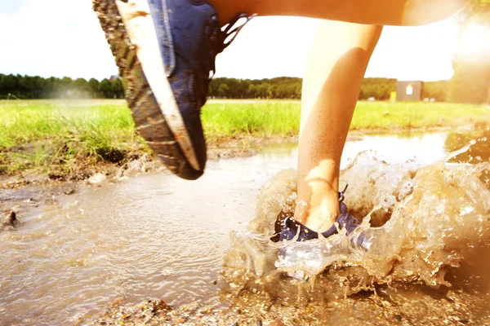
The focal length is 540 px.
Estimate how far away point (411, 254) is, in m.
0.86
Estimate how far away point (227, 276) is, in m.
0.81
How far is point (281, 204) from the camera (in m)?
1.07
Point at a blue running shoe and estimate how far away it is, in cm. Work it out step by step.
Position in the image: (311, 234)
Edges: (279, 236), (355, 218)
Apparent size = sqrt((355 - 279)^2 + (236 - 218)^2) = 78 px
Physical size ≈ 13.0 cm
Distance = focal length * physical size / apparent size = 540 * 13.0 / 78 = 90.0 cm
